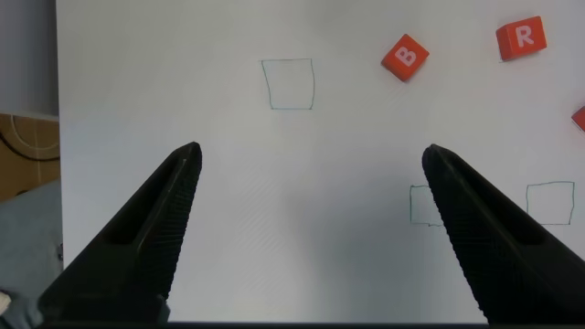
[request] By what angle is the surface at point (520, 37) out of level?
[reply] about 4 degrees
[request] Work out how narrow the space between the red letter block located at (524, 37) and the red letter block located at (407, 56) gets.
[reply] about 68 mm
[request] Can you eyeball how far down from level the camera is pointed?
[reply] about 87 degrees
